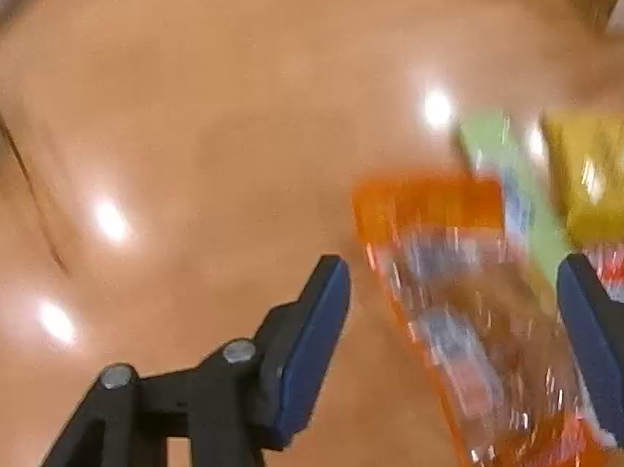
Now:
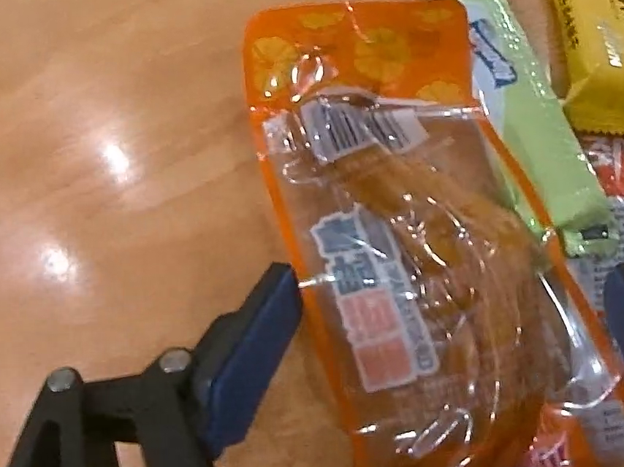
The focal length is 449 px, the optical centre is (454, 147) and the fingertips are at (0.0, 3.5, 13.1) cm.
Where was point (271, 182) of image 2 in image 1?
[387, 295]
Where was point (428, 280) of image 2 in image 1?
[493, 348]
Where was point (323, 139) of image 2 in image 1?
[419, 267]
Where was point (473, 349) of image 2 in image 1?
[522, 385]
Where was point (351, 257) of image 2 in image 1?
[446, 336]
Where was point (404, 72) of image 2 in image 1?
[461, 215]
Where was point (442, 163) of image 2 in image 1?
[494, 276]
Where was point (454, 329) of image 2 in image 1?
[511, 376]
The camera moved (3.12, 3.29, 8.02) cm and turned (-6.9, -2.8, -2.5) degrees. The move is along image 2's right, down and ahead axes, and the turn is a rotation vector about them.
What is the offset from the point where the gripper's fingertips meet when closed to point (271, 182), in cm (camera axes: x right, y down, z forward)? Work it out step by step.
Match in image 1: (387, 295)
Lens distortion: small
Without the rotation = (387, 295) rotated by (6.9, 2.8, 2.5) degrees = (406, 234)
Disparity in x = 406 − 271 = 135 px
Pixels from centre = 406 − 454 = -48 px
Depth = (focal length × move right − pixels from centre × move ahead) / disparity = (449 × 3.12 − (-48) × 8.02) / 135 = (1400.88 − (-384.96)) / 135 = 1785.84 / 135 = 13.2 cm
Right of the camera ≈ -5.7 cm
Down from the camera ≈ 1.1 cm
From the fingertips = (right, down, depth) − fingertips = (-5.7, 1.1, 13.2) − (0.0, 3.5, 13.1) = (-5.7, -2.4, 0.1) cm
Would the fingertips close on that exact spot? no
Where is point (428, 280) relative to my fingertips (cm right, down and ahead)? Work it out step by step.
Match in image 1: (493, 348)
Lens distortion: large, but it mostly cancels out here
Without the rotation = (493, 348) rotated by (6.9, 2.8, 2.5) degrees = (506, 289)
Disparity in x = 506 − 428 = 78 px
Pixels from centre = 506 − 454 = 52 px
Depth = (focal length × move right − pixels from centre × move ahead) / disparity = (449 × 3.12 − 52 × 8.02) / 78 = (1400.88 − 417.04) / 78 = 983.84 / 78 = 12.6 cm
Right of the camera ≈ -0.7 cm
Down from the camera ≈ 3.9 cm
From the fingertips = (right, down, depth) − fingertips = (-0.7, 3.9, 12.6) − (0.0, 3.5, 13.1) = (-0.7, 0.4, -0.5) cm
Would the fingertips close on that exact spot? yes
